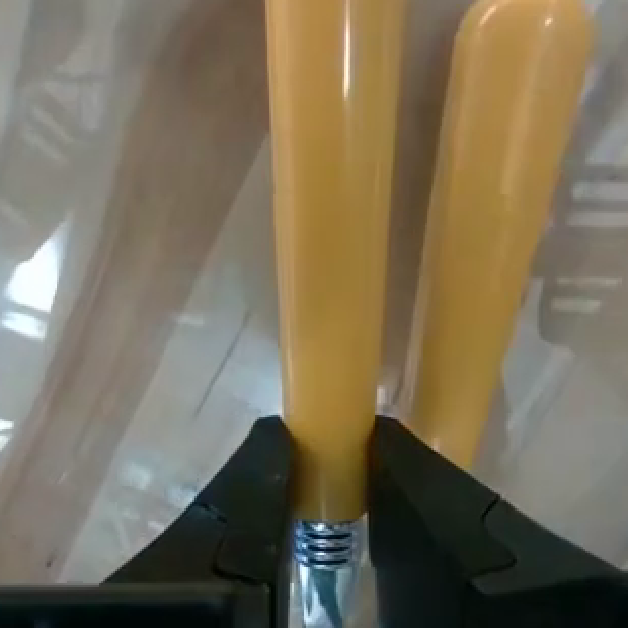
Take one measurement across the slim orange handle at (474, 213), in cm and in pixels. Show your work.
Real size ≈ 1.7 cm
Opposite edges: (432, 202), (539, 230)
Size in pixels = √((539 − 432)² + (230 − 202)²) = 111 px
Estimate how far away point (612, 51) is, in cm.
9.9
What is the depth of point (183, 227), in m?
0.12
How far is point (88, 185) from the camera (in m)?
0.12
